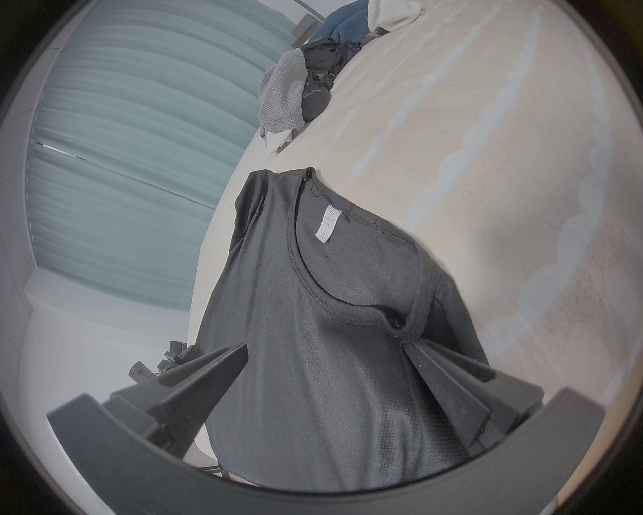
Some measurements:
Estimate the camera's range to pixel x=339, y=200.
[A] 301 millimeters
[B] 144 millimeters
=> B
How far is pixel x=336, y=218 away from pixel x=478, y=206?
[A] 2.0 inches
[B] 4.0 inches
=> B
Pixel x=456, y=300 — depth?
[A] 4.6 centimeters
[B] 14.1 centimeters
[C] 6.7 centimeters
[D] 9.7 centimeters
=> C
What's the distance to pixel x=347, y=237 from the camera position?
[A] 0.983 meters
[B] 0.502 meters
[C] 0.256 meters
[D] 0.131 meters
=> D
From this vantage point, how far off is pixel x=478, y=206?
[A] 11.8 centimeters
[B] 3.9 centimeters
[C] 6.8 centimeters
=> C
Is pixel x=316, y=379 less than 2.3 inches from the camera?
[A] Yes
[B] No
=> B
